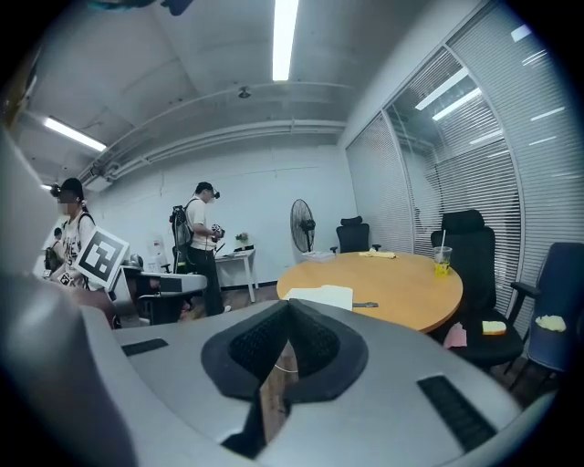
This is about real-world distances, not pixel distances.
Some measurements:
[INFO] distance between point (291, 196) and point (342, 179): 1.04 meters.
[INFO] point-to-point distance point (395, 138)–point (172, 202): 3.75 meters.
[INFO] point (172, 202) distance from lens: 2.24 meters.
